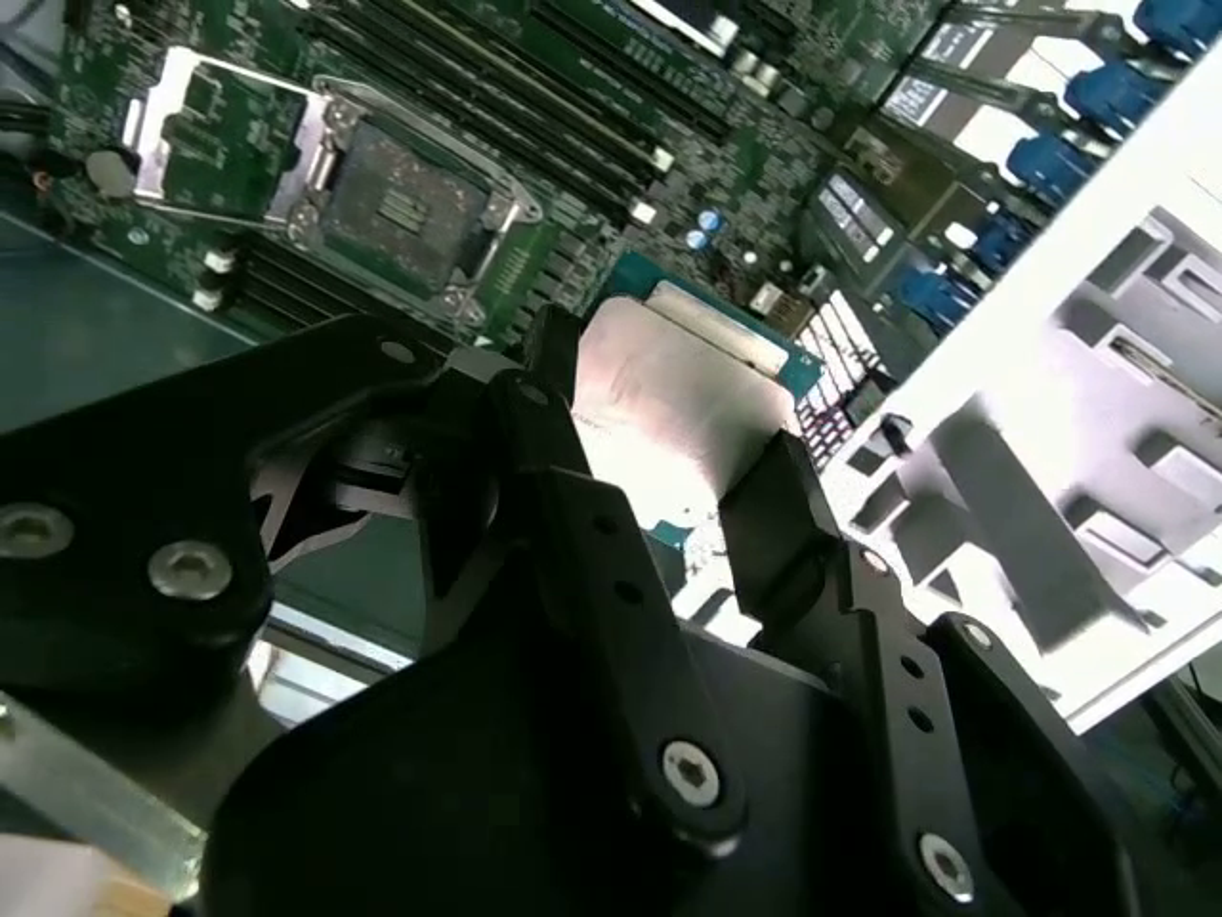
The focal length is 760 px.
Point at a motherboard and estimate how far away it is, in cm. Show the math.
Position in the image: (455, 163)
Edges: (58, 173), (823, 173)
Size in pixels = 823 - 58 = 765 px
True size ~ 32.2 cm
Distance from the camera = focal length * true size / size in pixels = 760 * 32.2 / 765 = 32.0 cm
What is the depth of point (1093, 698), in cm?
49.2
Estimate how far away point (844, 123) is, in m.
0.30
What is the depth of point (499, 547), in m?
0.09
